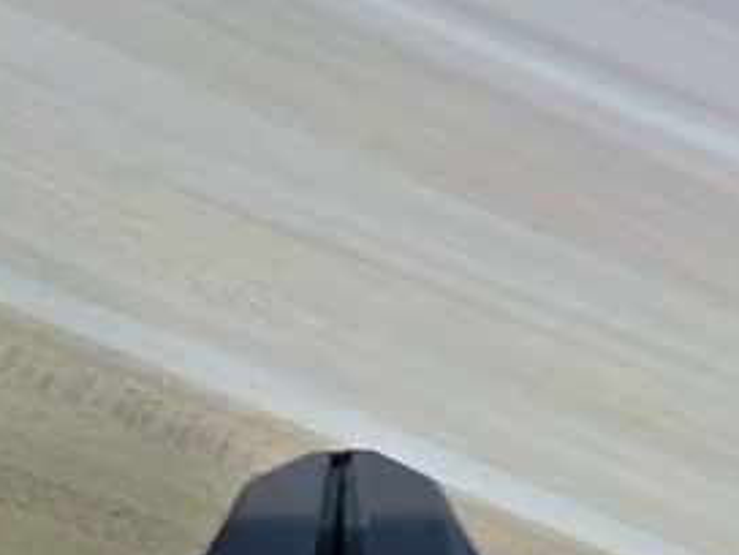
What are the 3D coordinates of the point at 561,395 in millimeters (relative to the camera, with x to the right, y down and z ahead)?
(31, 20, 135)

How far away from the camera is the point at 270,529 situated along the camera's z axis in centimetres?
7.6

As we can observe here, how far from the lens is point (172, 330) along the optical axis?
12.1 cm

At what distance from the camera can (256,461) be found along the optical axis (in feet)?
0.371

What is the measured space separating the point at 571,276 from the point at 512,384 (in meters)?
0.031

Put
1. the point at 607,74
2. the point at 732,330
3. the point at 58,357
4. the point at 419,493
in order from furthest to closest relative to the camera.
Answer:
the point at 607,74
the point at 732,330
the point at 58,357
the point at 419,493

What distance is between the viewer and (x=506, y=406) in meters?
0.132

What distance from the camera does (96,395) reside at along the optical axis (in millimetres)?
110

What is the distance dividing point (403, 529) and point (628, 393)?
7.7cm

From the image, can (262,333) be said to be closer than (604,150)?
Yes

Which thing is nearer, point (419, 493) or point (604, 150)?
point (419, 493)

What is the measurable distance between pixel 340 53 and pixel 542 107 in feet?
0.151

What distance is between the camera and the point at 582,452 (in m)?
0.131

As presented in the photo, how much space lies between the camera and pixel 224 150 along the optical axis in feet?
0.492

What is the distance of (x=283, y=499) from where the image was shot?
83 mm

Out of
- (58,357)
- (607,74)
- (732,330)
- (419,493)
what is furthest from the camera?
(607,74)

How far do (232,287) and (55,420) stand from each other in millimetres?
36

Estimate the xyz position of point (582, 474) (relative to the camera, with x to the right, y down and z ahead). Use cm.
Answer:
(3.3, 3.1, 12.8)

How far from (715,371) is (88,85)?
12.3cm

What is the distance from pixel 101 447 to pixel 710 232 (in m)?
0.131

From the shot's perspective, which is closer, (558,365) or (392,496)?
(392,496)

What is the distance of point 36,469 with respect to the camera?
0.100 meters

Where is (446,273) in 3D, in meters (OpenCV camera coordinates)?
(0.014, 0.000, 0.147)
